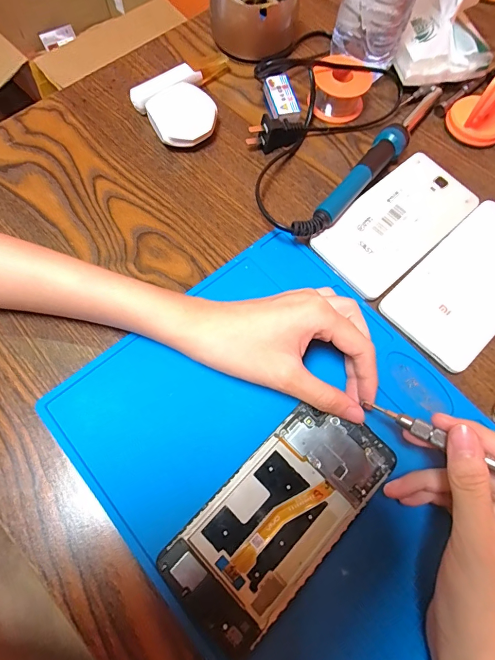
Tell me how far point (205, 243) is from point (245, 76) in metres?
0.204

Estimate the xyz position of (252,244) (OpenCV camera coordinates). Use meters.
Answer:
(0.004, -0.069, 0.305)

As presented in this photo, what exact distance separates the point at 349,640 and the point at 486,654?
76mm

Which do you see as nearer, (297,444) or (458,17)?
(297,444)

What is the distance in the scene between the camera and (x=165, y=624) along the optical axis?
21.2 centimetres

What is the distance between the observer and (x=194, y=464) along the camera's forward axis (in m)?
0.246

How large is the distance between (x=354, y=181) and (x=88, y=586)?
339 mm

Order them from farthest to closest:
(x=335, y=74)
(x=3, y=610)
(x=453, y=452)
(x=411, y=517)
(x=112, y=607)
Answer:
(x=335, y=74), (x=3, y=610), (x=411, y=517), (x=112, y=607), (x=453, y=452)

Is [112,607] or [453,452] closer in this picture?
[453,452]

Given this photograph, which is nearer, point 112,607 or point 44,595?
point 112,607

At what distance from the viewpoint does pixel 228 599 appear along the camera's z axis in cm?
21.3

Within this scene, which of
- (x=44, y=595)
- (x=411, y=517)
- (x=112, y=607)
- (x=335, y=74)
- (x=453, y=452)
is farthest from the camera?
(x=335, y=74)

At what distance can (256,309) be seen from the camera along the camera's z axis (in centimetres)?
23.5

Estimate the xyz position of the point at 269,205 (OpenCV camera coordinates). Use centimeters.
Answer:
(1.9, -10.7, 32.2)

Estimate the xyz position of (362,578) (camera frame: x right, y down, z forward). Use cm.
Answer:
(6.8, 14.9, 22.5)

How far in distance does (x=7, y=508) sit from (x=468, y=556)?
0.852 feet

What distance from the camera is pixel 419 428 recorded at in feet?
0.707

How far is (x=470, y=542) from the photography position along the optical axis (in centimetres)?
18.0

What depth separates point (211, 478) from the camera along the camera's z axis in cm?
24.0

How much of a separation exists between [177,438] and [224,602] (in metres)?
0.097

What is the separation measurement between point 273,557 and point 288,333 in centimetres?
13.4

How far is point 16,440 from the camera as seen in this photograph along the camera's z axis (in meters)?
0.247

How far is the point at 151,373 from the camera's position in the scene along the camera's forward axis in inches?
10.46
